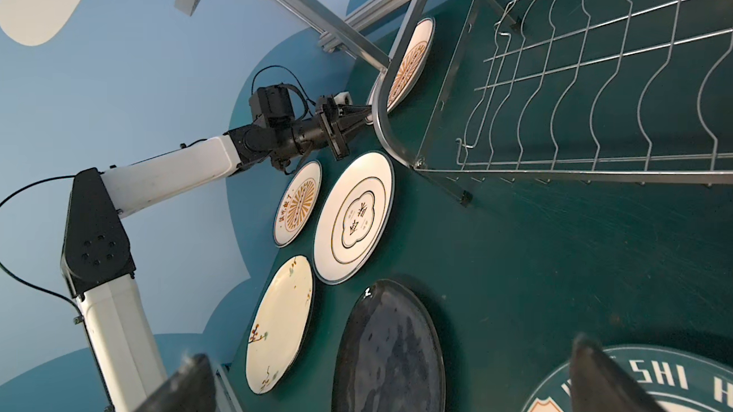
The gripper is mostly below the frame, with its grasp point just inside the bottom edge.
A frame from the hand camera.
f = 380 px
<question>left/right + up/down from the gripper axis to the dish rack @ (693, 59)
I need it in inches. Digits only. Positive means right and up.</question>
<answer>[+9.4, +0.8]</answer>
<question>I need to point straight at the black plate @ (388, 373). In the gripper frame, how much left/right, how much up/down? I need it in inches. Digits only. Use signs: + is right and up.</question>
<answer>[+0.3, -11.4]</answer>
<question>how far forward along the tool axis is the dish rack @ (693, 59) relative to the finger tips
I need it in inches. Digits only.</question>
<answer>9.1</answer>
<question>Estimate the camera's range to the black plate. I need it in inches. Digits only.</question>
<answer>16.3</answer>
